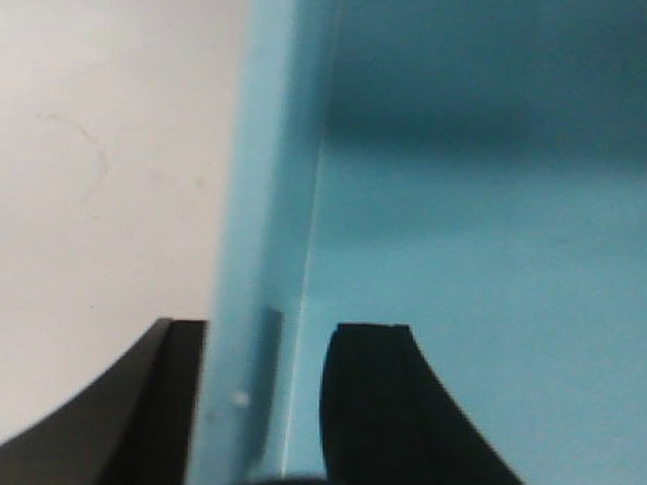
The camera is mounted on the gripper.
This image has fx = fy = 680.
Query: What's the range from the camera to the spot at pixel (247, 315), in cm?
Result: The depth is 15.9 centimetres.
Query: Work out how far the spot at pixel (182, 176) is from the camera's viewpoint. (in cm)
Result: That's 19.6 centimetres.
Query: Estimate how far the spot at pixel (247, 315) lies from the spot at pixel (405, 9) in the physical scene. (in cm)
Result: approx 9.1 centimetres
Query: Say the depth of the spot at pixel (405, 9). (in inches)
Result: Approximately 7.1 inches.
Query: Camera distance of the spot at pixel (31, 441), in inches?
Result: Estimated at 2.9 inches.
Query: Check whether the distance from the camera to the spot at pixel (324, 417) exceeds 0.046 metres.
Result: yep
